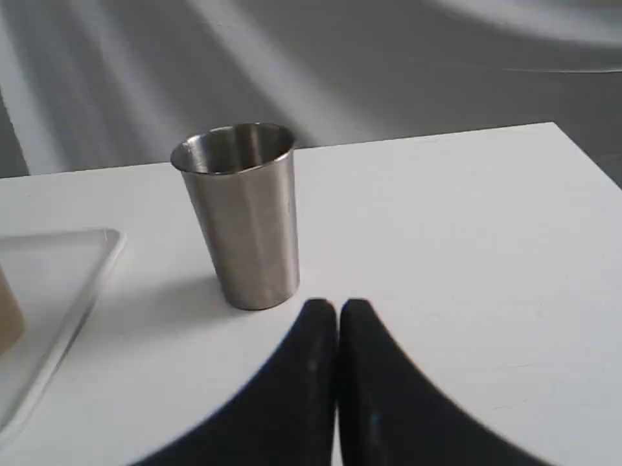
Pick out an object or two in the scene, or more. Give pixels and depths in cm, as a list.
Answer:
- cup (243, 213): 40.2 cm

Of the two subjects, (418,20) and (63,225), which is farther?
(418,20)

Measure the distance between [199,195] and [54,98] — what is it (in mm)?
772

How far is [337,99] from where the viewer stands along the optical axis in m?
0.991

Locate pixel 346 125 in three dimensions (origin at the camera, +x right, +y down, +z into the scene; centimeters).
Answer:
(6.2, -19.0, 101.4)

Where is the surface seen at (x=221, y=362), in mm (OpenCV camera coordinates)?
(-60, 87, 394)

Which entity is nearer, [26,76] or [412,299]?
[412,299]

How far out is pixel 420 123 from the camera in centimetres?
100.0

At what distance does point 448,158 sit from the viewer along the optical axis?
2.190 feet

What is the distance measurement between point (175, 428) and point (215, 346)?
7.1 cm

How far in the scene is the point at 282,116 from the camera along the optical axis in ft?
3.334

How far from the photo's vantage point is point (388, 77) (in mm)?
965

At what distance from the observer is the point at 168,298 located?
46.3cm

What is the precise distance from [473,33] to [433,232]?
0.526 metres

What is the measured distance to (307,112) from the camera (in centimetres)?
100.8

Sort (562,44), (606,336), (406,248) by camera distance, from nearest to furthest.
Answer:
(606,336) < (406,248) < (562,44)

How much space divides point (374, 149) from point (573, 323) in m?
0.361

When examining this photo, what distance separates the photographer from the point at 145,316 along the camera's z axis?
1.460 feet
